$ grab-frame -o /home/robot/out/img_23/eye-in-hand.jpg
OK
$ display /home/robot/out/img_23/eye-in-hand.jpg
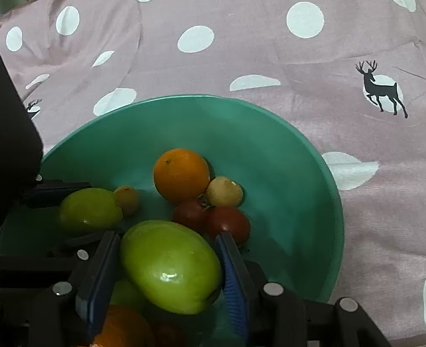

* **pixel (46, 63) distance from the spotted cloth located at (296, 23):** 0.577 m
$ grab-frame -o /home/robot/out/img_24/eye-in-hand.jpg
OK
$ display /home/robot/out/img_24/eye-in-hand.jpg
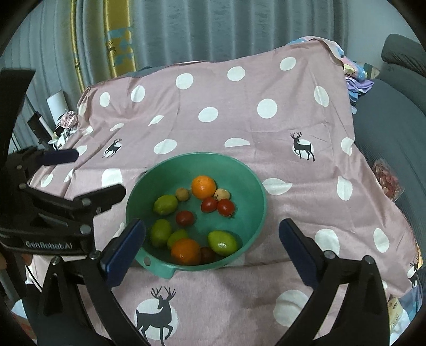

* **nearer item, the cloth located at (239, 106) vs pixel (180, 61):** the cloth located at (239, 106)
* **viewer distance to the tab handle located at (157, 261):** 0.156 m
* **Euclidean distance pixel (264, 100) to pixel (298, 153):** 0.215 m
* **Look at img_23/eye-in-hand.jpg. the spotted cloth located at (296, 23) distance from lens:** 0.377 m
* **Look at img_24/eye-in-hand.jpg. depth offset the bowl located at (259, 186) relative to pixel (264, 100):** -0.259 m
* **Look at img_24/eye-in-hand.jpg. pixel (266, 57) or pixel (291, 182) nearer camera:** pixel (291, 182)
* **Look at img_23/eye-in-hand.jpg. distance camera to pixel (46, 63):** 0.513 m
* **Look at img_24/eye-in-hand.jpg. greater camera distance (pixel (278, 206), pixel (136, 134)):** pixel (136, 134)
